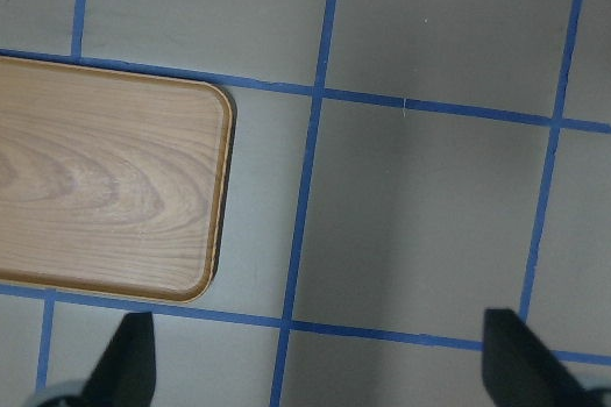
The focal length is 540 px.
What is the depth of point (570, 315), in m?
0.56
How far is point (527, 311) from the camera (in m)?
0.56
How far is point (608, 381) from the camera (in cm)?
56.2
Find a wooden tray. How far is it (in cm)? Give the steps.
Pixel: (58, 175)
Opposite edges: (53, 285), (79, 68)
Size in pixels = √((79 - 53)² + (285 - 68)²) = 219 px
True size ≈ 22.2 cm
Depth = focal length × true size / size in pixels = 540 × 22.2 / 219 = 54.7 cm
